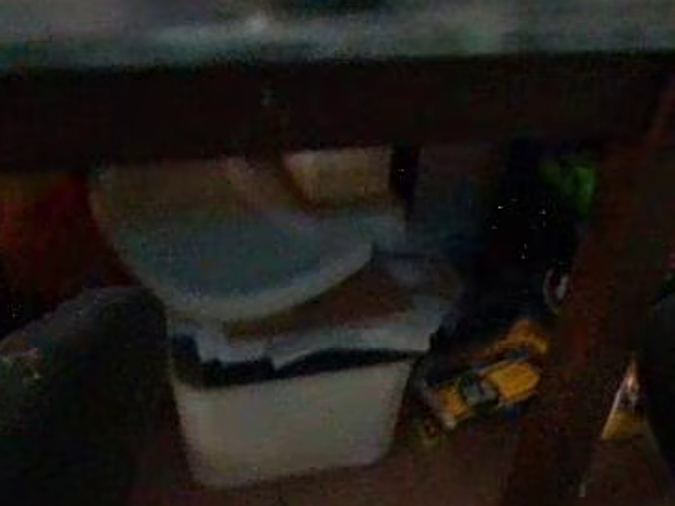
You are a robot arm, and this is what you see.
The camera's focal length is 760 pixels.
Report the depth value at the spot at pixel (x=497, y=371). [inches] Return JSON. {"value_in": 39.7}
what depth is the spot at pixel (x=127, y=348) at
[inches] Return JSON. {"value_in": 3.5}
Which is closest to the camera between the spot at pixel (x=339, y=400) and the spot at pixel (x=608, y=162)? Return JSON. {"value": "spot at pixel (x=608, y=162)"}
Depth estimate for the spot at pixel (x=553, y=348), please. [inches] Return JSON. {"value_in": 30.5}
